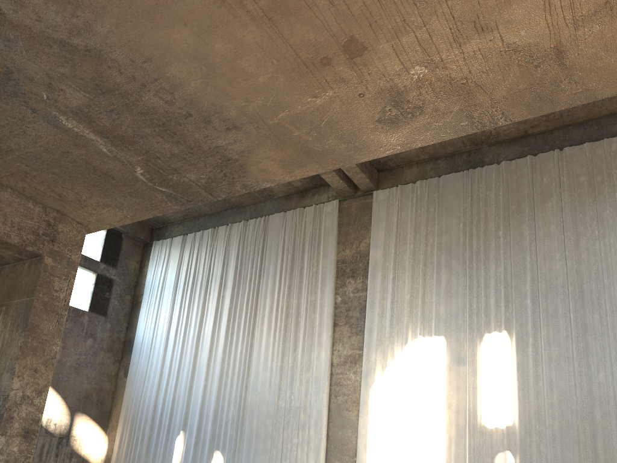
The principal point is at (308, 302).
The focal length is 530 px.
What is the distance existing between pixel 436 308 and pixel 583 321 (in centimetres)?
311

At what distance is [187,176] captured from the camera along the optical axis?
5343 millimetres

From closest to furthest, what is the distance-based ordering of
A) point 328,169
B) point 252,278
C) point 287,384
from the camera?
point 328,169
point 287,384
point 252,278

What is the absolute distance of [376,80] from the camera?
3844 millimetres

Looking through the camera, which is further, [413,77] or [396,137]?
[396,137]

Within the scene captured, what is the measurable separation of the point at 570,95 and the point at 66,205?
5.29m

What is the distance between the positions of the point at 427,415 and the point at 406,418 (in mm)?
507

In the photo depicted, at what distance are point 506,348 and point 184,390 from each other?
9.42 metres

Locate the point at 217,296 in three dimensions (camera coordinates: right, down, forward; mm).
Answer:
(-2824, -213, 16493)

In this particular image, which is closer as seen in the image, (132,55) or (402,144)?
(132,55)

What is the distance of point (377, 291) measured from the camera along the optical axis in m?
13.5

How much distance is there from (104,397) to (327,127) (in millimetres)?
15602

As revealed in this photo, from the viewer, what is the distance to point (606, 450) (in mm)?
9828

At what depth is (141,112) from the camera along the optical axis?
174 inches

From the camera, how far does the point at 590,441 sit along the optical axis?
10.0m

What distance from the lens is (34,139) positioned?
4.95 meters

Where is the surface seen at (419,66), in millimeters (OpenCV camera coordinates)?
(769, -1644, 3682)

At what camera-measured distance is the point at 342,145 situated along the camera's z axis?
4.63 metres

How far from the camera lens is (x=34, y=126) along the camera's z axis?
15.6 ft

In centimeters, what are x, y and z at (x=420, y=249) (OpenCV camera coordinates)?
(280, -135, 1328)

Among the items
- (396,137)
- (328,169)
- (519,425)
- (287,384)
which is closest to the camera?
(396,137)

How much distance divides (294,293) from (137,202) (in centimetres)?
907

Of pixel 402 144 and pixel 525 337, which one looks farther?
pixel 525 337
